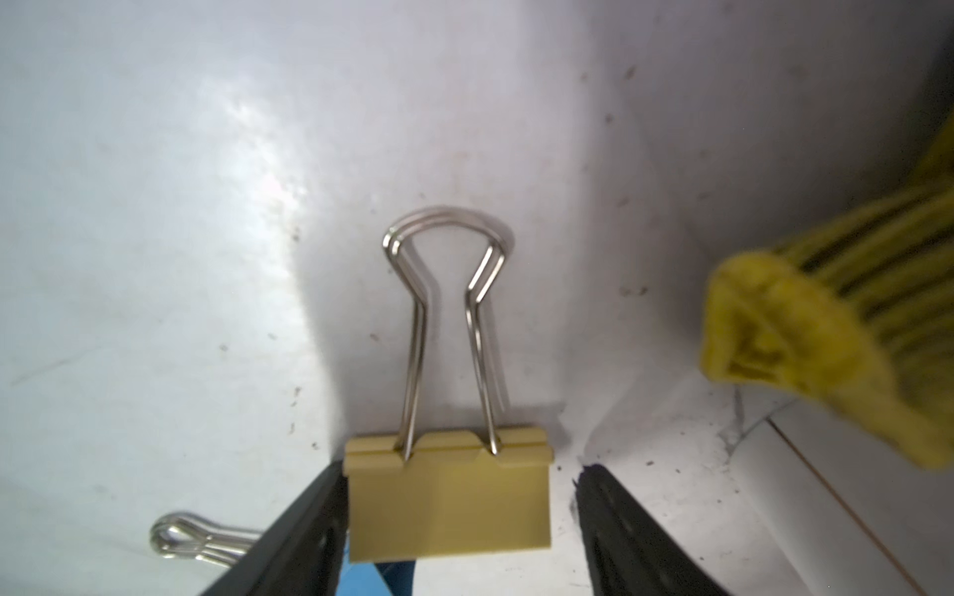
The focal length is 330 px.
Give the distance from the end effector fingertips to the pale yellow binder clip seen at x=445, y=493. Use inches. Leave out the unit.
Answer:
0.5
